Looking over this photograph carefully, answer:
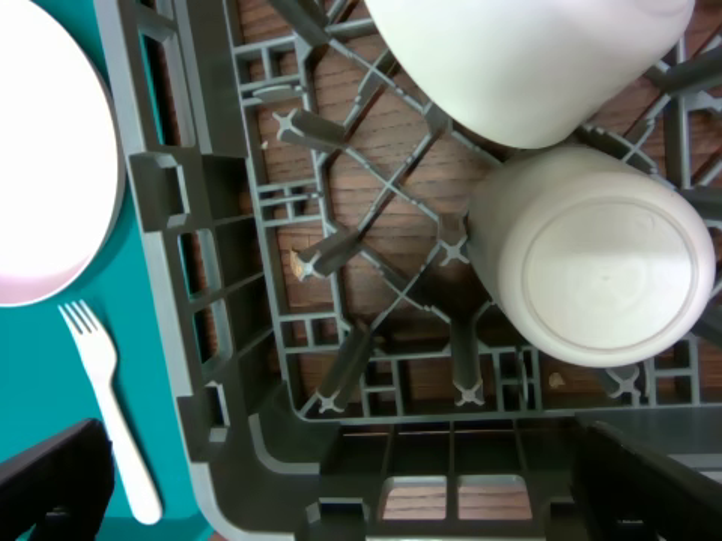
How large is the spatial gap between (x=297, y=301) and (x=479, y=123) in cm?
15.8

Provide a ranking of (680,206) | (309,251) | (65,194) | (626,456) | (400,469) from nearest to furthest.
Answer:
1. (626,456)
2. (680,206)
3. (309,251)
4. (400,469)
5. (65,194)

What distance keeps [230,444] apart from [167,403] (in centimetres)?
11.8

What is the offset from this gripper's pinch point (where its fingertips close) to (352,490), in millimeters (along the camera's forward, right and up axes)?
(120, 0, -63)

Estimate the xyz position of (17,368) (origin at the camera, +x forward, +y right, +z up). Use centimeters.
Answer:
(32.5, -23.8, -6.8)

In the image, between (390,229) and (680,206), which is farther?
(390,229)

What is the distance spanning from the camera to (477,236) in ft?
0.603

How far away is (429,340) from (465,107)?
14.7 centimetres

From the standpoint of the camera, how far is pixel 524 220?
0.141 meters

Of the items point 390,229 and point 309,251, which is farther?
point 390,229

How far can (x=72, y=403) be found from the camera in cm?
32.2

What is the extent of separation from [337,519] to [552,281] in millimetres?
136

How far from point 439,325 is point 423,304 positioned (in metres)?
0.029

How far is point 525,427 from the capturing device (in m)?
0.251

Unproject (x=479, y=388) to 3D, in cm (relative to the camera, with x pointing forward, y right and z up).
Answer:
(17.7, 4.2, -4.2)

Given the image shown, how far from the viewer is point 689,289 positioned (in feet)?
0.438

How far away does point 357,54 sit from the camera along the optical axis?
224 millimetres

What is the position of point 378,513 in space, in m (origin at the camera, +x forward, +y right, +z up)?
(0.200, 0.007, -0.100)

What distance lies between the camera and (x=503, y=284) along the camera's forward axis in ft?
0.487

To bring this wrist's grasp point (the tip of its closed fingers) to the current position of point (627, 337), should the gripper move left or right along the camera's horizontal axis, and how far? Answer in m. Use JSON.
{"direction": "right", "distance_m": 0.079}

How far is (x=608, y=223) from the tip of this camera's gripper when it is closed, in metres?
0.093

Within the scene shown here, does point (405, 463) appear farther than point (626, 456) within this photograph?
Yes

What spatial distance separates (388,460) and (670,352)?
0.147 meters

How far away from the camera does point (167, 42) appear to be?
0.199 metres

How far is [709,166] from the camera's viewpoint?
0.222 meters

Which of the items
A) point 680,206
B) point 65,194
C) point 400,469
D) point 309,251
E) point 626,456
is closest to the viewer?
point 626,456

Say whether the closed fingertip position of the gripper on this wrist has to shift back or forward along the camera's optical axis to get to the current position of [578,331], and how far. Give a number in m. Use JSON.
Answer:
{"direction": "forward", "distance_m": 0.047}
